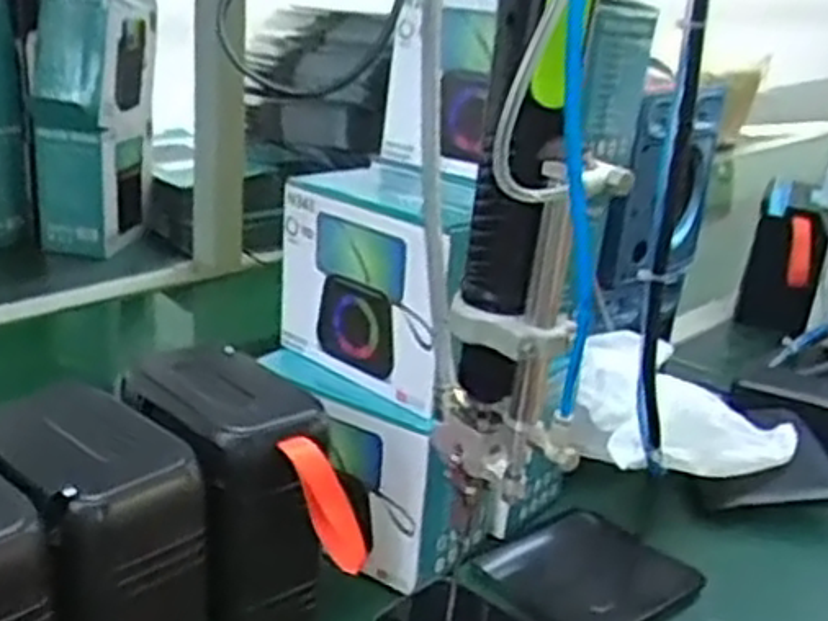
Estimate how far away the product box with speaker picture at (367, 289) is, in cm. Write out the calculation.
Opposite edges: (407, 166), (408, 410)
True span ≈ 15.3 cm
Span in the image = √((408 - 407)² + (410 - 166)²) = 244 px
Focal length ≈ 990 px
Distance = focal length × true span / span in the image = 990 × 15.3 / 244 = 62.1 cm
